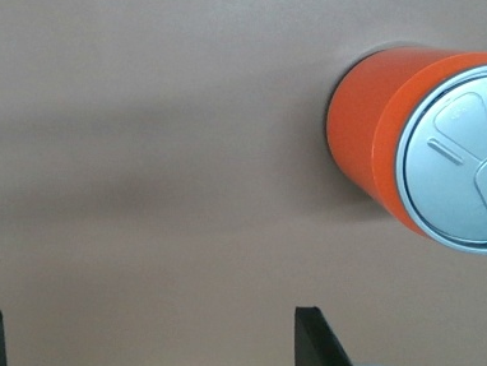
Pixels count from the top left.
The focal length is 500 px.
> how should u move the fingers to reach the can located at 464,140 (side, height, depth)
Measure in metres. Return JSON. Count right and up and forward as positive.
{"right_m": 0.245, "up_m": 0.027, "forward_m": 0.243}
